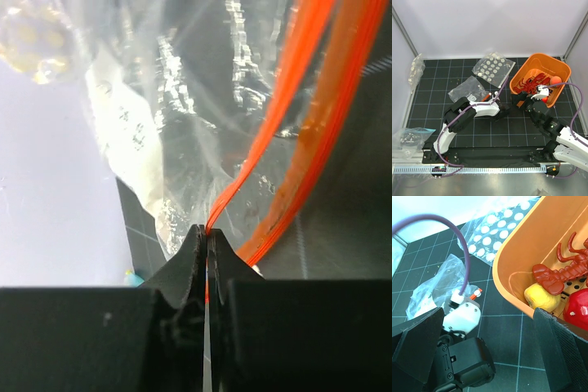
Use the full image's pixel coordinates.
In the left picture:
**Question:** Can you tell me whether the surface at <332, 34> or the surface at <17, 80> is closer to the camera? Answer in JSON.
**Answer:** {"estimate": "surface at <332, 34>"}

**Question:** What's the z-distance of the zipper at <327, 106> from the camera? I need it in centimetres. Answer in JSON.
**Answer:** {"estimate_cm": 12.7}

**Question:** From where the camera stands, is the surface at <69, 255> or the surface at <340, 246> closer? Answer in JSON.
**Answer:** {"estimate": "surface at <340, 246>"}

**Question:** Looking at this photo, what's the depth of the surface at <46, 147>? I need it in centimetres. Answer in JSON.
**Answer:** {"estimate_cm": 54.5}

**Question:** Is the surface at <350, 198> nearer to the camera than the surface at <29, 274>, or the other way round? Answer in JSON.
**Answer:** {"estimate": "surface at <350, 198>"}

